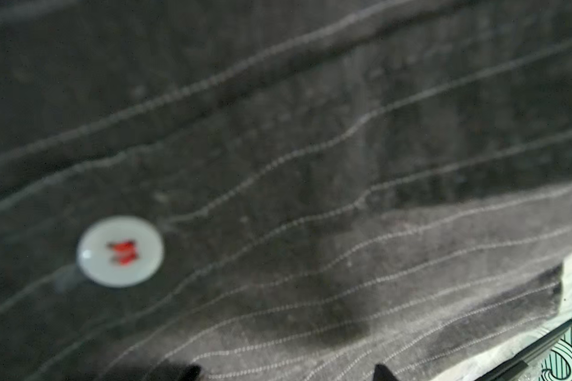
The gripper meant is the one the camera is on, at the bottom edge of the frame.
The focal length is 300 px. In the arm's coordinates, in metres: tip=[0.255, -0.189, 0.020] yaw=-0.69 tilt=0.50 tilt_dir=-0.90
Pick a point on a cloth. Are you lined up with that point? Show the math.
Cloth: at (377, 111)
Going straight down, the gripper lands at: (273, 355)
Error right in the image ≈ 0.019 m
Error up in the image ≈ 0.076 m
Image right, in the arm's axes = (cos(yaw), sin(yaw)) = (cos(-0.69), sin(-0.69)) = (0.771, -0.637)
Image up, in the arm's axes = (-sin(yaw), cos(yaw)) = (0.637, 0.771)
Move = error right × image right + error up × image up = 0.019 × (0.771, -0.637) + 0.076 × (0.637, 0.771) = (0.063, 0.046) m
Target = tip + move = (0.255, -0.189) + (0.063, 0.046) = (0.318, -0.143) m
Length of the move = √(0.063² + 0.046²) = 0.078 m
Lined up (within 0.02 m)? 0.078 ≥ 0.02, so no
